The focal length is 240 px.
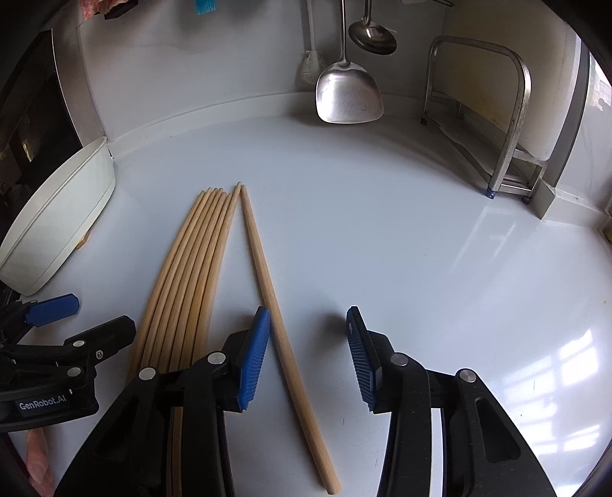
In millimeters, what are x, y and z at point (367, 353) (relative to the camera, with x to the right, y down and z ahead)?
(23, 35, 81)

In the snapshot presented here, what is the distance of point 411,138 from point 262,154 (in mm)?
204

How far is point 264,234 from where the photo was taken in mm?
173

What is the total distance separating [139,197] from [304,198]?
0.695 ft

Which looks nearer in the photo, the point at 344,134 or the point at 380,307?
the point at 380,307

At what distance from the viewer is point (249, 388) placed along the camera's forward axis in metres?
0.075

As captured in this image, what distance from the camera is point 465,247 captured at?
6.09 inches

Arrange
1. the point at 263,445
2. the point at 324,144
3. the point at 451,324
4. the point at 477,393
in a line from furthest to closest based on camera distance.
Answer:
1. the point at 324,144
2. the point at 451,324
3. the point at 263,445
4. the point at 477,393

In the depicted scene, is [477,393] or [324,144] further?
[324,144]

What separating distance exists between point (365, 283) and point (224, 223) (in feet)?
0.380

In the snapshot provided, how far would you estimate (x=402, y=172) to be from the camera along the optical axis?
21.8 centimetres

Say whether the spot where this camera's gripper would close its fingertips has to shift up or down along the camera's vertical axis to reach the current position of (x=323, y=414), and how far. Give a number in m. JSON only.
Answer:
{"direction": "down", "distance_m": 0.039}

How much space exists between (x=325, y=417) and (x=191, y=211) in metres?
0.190

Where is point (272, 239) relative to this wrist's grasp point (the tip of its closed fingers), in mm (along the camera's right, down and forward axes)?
(-26, -52, 41)

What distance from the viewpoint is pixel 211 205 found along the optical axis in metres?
0.193

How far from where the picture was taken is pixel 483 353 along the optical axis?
105 millimetres

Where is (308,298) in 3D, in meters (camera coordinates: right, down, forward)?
(0.001, 0.022, 0.139)

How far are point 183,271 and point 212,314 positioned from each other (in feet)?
0.137

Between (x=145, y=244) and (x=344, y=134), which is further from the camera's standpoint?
(x=344, y=134)

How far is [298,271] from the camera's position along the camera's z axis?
0.497 ft

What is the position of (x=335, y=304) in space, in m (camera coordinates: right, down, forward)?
(0.017, 0.026, 0.135)

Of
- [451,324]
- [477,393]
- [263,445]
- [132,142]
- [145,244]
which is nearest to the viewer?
[477,393]

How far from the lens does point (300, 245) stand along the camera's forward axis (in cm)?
16.4

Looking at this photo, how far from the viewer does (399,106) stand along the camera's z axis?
321 millimetres

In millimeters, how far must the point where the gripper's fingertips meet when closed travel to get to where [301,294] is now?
20

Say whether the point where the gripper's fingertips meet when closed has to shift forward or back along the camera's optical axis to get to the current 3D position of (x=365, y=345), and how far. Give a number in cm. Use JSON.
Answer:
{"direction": "back", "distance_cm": 4.4}

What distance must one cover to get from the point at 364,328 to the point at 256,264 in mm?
85
